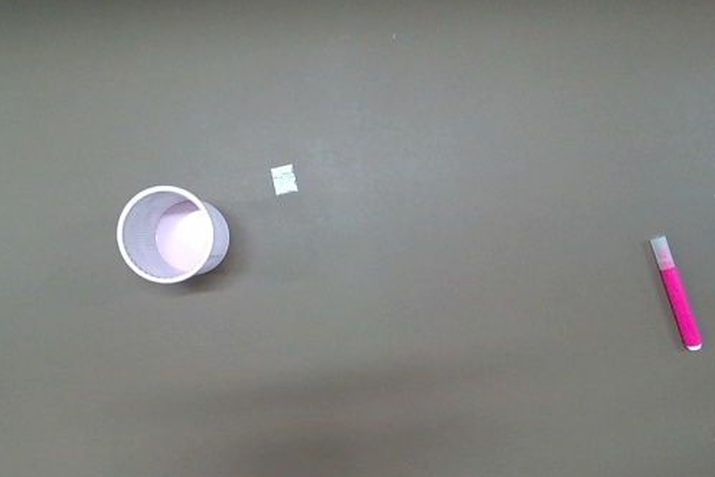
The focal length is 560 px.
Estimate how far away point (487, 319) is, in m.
0.617
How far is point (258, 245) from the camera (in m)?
0.615
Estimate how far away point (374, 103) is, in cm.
60.1
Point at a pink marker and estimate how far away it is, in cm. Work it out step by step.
Pixel: (672, 280)
Opposite edges: (657, 237), (695, 349)
Size in pixels = √((695 - 657)² + (349 - 237)²) = 118 px
Actual size ≈ 13.0 cm
Distance = focal length × actual size / size in pixels = 560 × 13.0 / 118 = 61.7 cm
